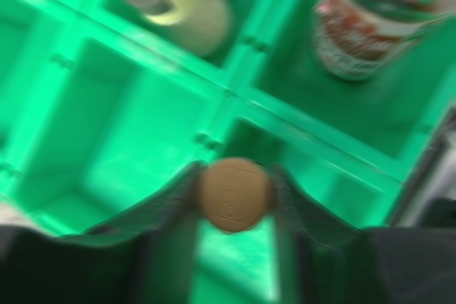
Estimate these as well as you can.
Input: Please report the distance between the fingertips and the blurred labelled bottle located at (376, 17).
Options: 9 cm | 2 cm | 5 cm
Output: 9 cm
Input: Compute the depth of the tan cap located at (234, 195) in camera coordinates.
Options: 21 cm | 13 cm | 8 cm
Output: 13 cm
